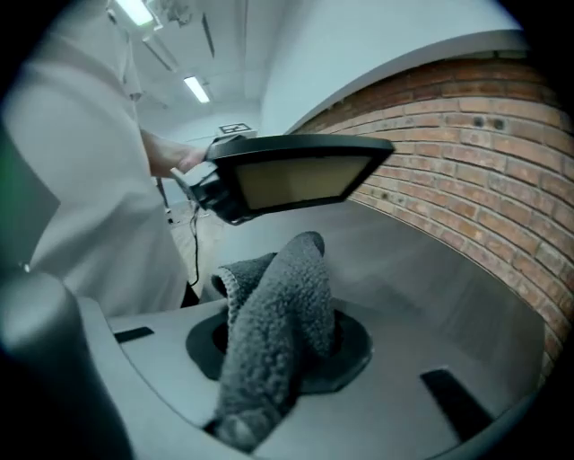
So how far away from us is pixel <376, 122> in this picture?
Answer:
20.8 in
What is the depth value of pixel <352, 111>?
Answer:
25.8 in
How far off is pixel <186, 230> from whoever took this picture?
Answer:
101.3 in
